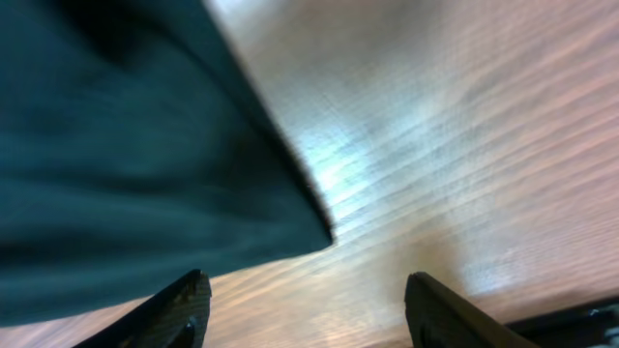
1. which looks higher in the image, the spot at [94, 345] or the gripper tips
the gripper tips
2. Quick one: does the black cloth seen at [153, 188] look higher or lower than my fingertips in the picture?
higher
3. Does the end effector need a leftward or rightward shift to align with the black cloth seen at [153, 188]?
left
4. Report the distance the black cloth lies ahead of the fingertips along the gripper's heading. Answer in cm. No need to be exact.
7
